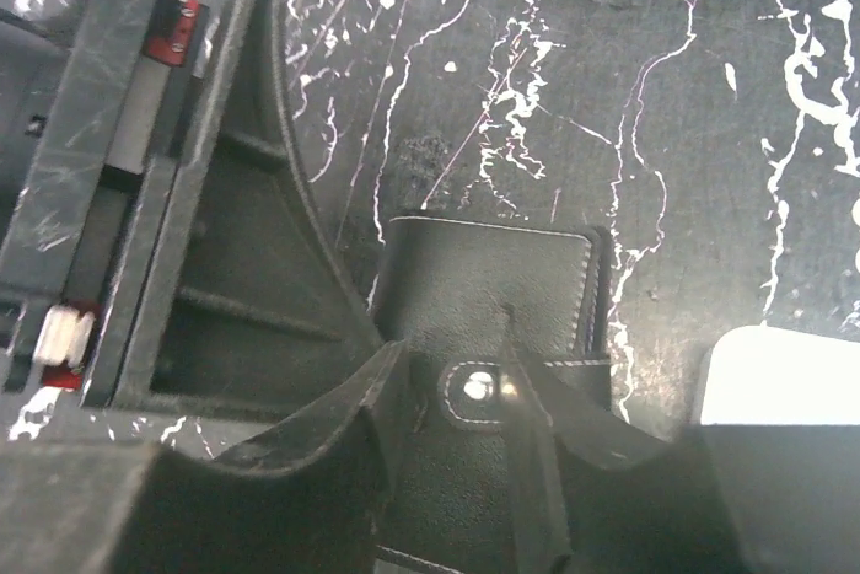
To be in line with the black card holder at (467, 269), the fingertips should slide 0.5 cm right.
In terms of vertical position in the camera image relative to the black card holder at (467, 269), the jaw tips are further down.
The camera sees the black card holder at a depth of 16.3 cm.
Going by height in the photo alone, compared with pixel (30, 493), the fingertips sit higher.
